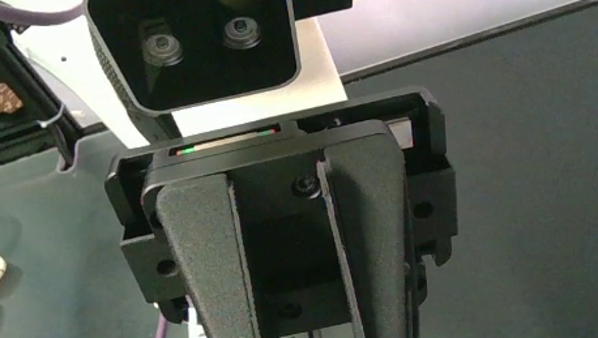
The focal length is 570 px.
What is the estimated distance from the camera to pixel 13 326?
2.035ft

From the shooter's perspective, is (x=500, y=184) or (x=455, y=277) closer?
(x=455, y=277)

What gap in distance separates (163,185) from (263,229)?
31 mm

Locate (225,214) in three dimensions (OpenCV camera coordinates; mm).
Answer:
(-19, 12, 144)

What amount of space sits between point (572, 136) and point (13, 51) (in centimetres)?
64.8

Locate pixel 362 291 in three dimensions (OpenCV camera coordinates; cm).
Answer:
(1.5, 2.9, 13.3)

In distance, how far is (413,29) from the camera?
77.8 cm

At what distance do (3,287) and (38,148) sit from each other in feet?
0.748

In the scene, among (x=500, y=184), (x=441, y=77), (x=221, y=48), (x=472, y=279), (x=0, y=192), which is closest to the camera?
(x=221, y=48)

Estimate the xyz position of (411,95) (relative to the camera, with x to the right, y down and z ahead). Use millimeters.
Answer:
(34, -22, 169)

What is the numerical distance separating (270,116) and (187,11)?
2.28 inches

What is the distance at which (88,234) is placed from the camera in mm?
680

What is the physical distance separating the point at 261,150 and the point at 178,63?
37 millimetres

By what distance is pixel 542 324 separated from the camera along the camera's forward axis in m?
0.474

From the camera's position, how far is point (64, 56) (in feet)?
1.425

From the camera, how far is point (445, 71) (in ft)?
2.286

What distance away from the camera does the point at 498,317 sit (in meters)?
0.488

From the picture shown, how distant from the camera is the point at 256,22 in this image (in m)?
0.125

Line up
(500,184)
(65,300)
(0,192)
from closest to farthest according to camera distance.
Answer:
(500,184), (65,300), (0,192)

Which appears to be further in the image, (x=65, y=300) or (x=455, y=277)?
(x=65, y=300)

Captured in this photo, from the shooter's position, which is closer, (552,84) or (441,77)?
(552,84)

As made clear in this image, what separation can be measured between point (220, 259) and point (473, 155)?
50.8cm

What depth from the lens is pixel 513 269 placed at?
0.511 m
